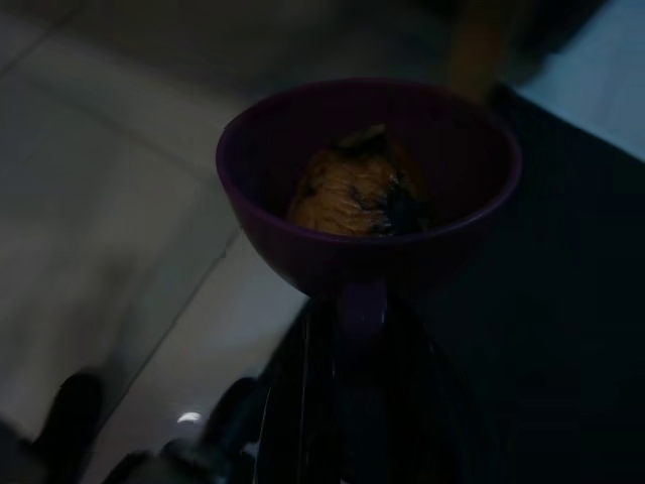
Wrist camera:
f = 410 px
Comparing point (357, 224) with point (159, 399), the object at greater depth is point (159, 399).
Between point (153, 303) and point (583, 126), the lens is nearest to point (153, 303).
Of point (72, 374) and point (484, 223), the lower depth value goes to point (484, 223).
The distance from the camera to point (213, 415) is 59.8 centimeters.
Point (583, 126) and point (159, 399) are 89.9 centimeters apart.
